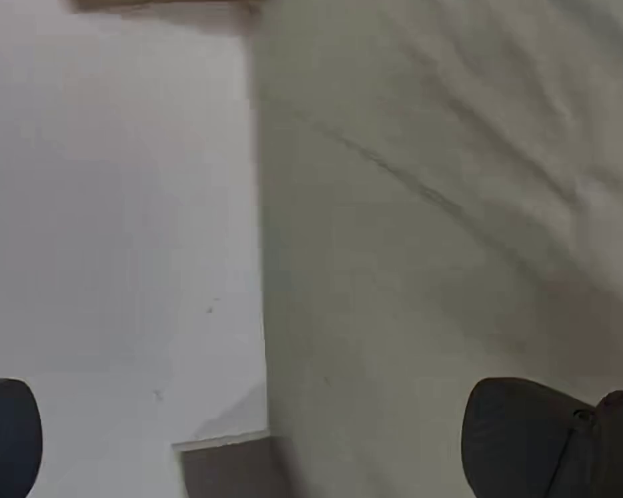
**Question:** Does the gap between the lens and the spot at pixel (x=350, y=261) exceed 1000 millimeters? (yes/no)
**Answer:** no

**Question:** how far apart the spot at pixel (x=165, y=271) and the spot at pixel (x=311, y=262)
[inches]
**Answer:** It comes to 19.1 inches.

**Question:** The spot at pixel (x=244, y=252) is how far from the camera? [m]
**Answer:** 1.164 meters, roughly.

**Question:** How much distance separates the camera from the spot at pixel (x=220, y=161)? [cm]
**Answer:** I'd estimate 105.0 centimeters.

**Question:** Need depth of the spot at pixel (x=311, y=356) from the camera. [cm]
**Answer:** I'd say 92.4 centimeters.

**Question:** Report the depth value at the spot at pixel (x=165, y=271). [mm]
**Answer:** Looks like 1097 millimeters.

